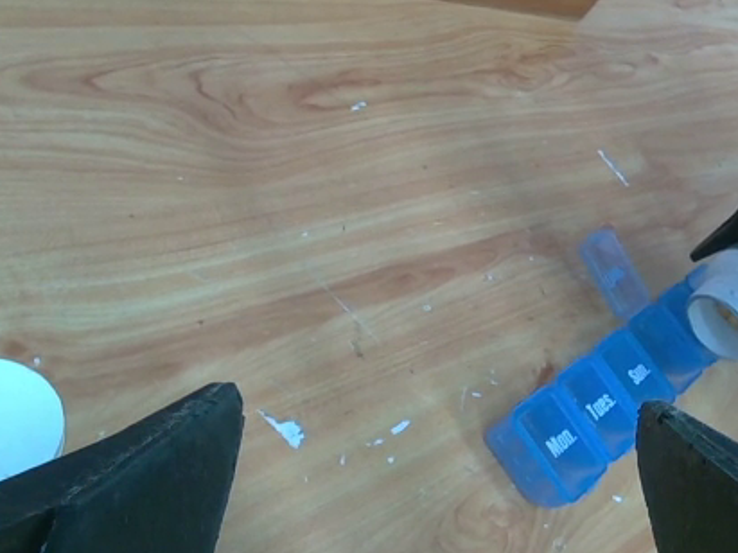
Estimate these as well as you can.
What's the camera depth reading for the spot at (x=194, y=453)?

12.5 cm.

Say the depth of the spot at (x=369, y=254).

28.6 cm.

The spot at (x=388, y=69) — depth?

34.8 cm.

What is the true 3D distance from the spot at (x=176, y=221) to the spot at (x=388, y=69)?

14.4 cm.

